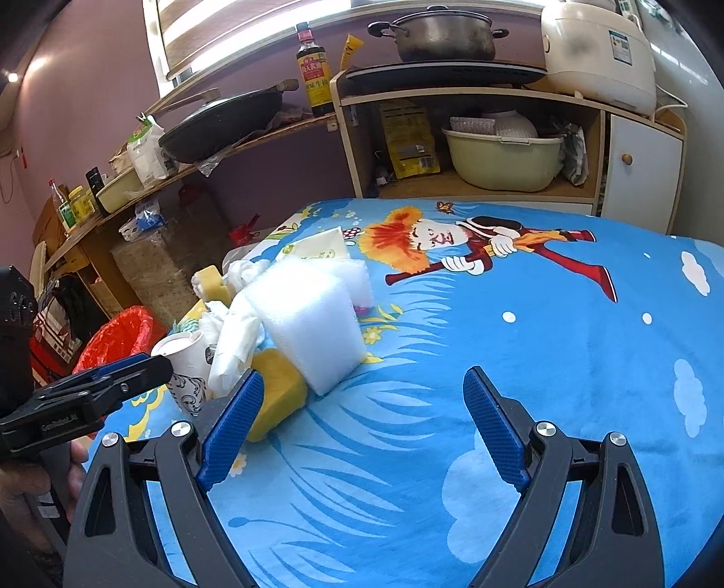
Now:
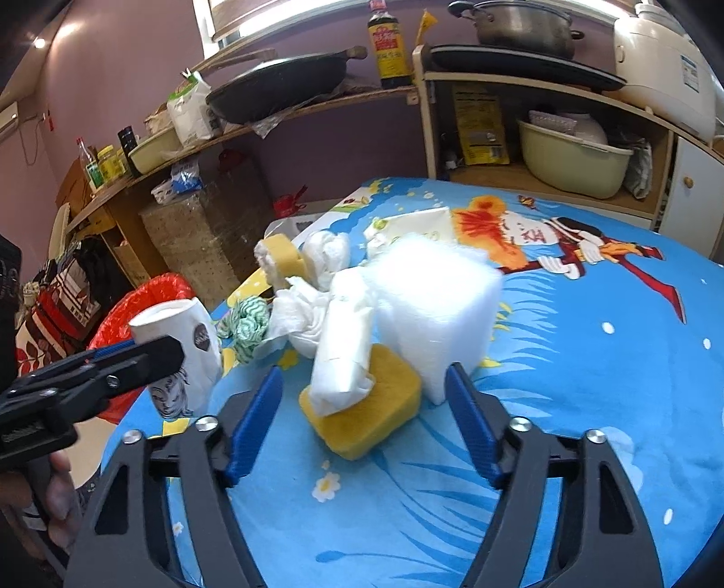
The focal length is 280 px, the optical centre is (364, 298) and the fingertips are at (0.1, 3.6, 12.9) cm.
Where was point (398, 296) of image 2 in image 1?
[260, 307]
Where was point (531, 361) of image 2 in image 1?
[416, 356]
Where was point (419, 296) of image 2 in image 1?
[276, 304]
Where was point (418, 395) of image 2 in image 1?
[300, 388]
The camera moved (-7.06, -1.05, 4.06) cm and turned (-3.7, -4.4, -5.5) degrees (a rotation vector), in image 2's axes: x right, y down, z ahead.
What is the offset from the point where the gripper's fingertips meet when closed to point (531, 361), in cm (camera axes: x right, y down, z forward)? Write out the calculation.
Match in image 1: (416, 356)
Lens distortion: too large to triangulate
Depth by eye ≈ 17.8 cm
Right of the camera ≈ 12.5 cm
Down from the camera ≈ 4.7 cm
Offset = (right, down, depth) − fingertips = (12.5, 4.7, 17.8) − (0.1, 3.6, 12.9) = (12.4, 1.1, 4.9) cm
Between the fingers? no
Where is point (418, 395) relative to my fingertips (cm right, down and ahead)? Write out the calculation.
Match in image 1: (300, 388)
Lens distortion: too large to triangulate
Depth by eye ≈ 15.8 cm
Right of the camera ≈ 3.2 cm
Down from the camera ≈ 5.8 cm
Offset = (right, down, depth) − fingertips = (3.2, 5.8, 15.8) − (0.1, 3.6, 12.9) = (3.1, 2.2, 2.9) cm
Between the fingers? no
